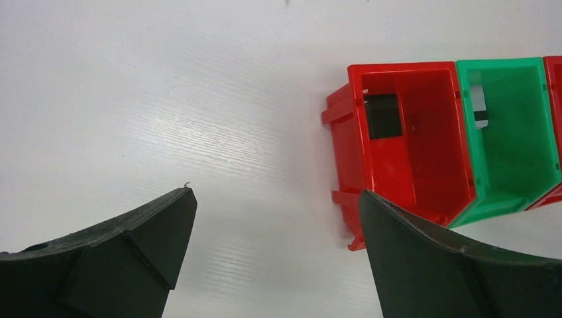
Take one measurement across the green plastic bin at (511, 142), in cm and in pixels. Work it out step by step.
True size ~ 17.8 cm
Edges: (500, 59), (506, 213)
Size in pixels = sqrt((506 - 500)**2 + (213 - 59)**2) = 154 px
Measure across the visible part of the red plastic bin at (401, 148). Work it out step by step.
True size ~ 12.9 cm
Edges: (336, 160), (466, 141)
Size in pixels = sqrt((466 - 336)**2 + (160 - 141)**2) = 131 px
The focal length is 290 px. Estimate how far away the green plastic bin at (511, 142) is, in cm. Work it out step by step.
Depth = focal length * true size / size in pixels = 290 * 17.8 / 154 = 33.5 cm
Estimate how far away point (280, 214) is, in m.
0.31
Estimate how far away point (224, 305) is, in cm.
29.0
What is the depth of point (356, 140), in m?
0.26
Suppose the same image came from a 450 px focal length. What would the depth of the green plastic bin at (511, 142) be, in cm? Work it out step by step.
Depth = focal length * true size / size in pixels = 450 * 17.8 / 154 = 52.0 cm
